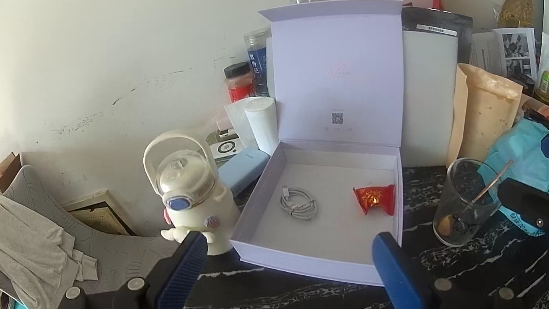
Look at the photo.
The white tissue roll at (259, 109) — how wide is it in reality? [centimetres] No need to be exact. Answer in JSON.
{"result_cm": 5}
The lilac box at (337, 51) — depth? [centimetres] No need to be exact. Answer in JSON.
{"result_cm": 37}
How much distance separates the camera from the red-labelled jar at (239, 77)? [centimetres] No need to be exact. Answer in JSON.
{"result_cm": 50}
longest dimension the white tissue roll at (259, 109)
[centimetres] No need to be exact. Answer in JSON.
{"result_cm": 11}
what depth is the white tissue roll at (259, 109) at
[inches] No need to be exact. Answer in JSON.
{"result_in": 17}
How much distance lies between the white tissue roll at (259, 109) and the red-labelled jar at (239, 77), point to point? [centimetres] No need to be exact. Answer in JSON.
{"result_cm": 14}
